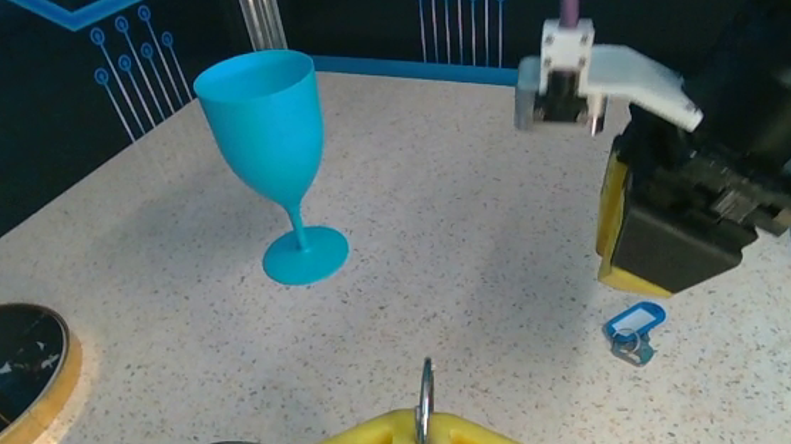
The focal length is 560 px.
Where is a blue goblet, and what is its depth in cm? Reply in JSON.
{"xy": [259, 141], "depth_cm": 36.6}
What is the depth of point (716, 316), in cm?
38.5
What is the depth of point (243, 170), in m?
0.390
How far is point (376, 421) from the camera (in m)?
0.084
